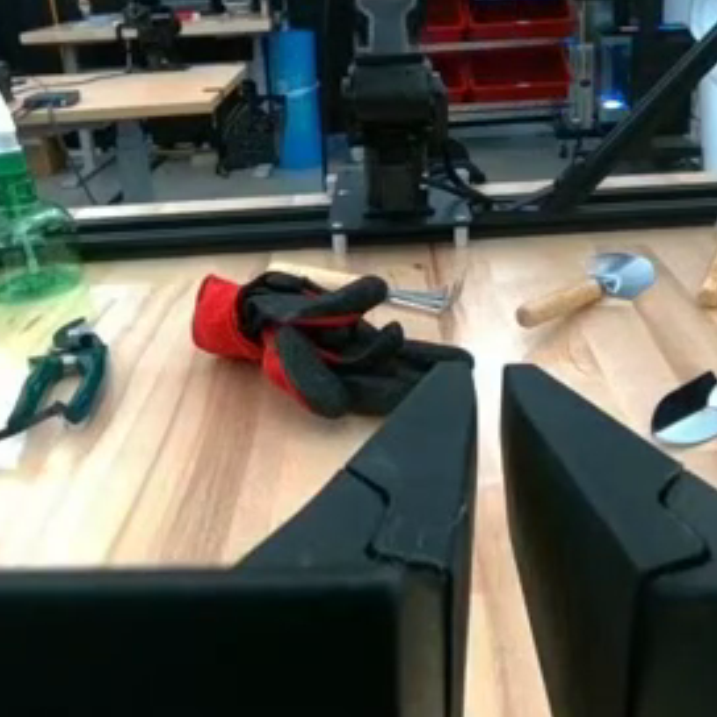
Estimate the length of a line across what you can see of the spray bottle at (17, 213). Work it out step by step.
Actual size ≈ 15.9 cm
Edges: (4, 98), (28, 300)
Apparent size = √((28 - 4)² + (300 - 98)²) = 203 px
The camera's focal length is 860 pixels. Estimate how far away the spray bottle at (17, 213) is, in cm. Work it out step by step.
Depth = focal length × actual size / apparent size = 860 × 15.9 / 203 = 67.4 cm
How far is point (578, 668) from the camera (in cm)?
7.4
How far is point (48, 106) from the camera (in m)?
2.051
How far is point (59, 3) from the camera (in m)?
4.669
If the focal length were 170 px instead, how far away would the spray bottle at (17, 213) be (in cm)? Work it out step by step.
Depth = focal length × actual size / apparent size = 170 × 15.9 / 203 = 13.3 cm
